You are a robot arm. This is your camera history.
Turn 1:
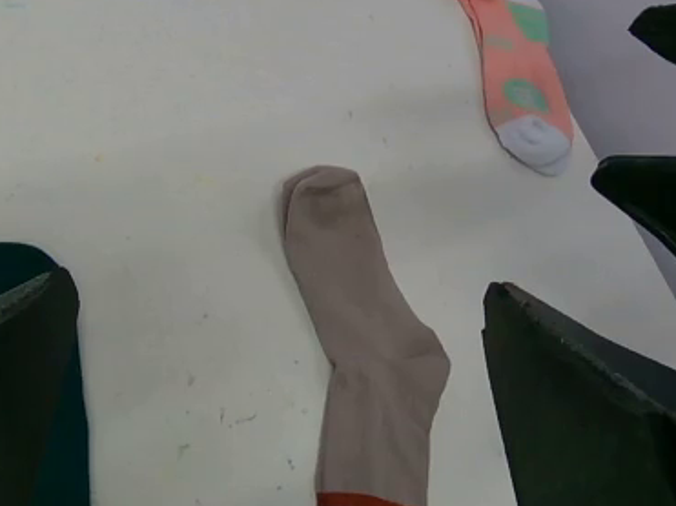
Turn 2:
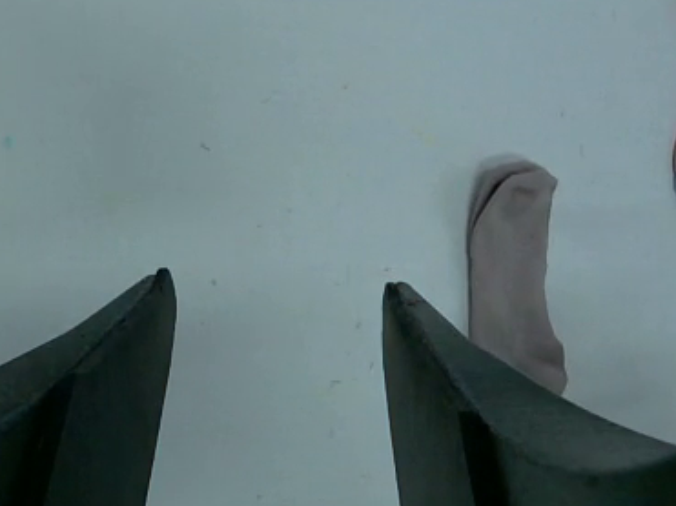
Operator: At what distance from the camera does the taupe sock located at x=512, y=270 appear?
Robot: Its depth is about 52.4 centimetres.
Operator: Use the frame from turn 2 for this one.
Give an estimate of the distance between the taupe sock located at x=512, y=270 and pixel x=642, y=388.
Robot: Straight line: 20.2 centimetres.
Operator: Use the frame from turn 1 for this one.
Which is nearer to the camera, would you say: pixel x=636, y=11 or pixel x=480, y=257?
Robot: It looks like pixel x=480, y=257 is nearer.
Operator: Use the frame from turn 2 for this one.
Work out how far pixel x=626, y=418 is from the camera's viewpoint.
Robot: Around 61.7 centimetres.
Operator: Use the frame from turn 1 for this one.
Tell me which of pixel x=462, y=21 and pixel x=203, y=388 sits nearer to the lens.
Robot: Pretty sure it's pixel x=203, y=388.
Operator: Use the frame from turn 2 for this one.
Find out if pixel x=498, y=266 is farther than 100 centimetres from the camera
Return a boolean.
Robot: False
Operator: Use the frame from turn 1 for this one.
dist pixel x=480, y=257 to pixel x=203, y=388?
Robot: ~26.6 centimetres
